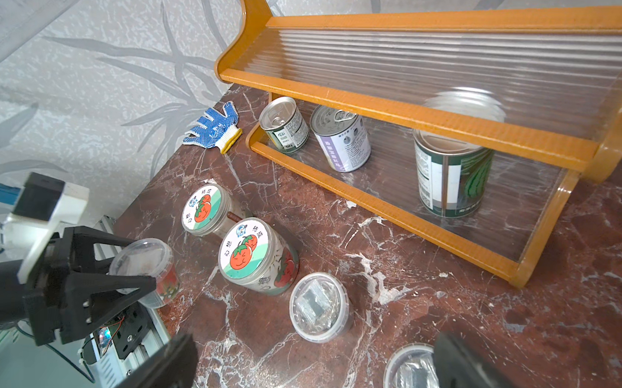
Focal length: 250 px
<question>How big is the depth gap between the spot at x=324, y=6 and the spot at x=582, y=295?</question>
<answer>approx. 420 millimetres</answer>
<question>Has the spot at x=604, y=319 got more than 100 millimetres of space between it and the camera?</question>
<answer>yes</answer>
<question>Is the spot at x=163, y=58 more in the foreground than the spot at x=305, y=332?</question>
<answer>no</answer>
